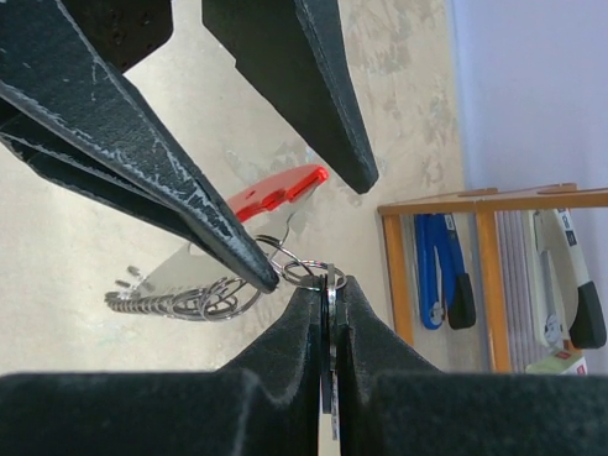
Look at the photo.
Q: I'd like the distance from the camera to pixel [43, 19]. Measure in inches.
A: Around 3.3 inches.
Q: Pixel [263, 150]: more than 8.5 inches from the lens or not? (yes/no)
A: Yes
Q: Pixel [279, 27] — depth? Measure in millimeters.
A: About 128 millimeters.
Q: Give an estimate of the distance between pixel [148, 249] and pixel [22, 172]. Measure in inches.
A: It's about 4.6 inches.
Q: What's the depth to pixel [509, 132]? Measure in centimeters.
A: The depth is 62.3 centimeters.
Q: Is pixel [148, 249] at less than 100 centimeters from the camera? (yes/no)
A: Yes
